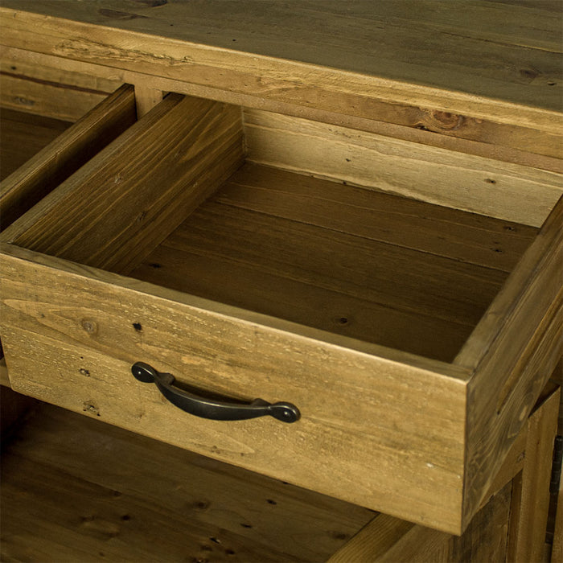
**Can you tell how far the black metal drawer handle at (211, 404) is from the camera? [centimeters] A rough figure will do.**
98 centimeters

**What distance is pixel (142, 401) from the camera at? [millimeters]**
1051 millimeters

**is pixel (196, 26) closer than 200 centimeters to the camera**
Yes

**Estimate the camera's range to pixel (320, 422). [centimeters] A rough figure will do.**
97 centimeters

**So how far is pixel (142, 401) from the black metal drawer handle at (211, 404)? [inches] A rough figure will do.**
3 inches

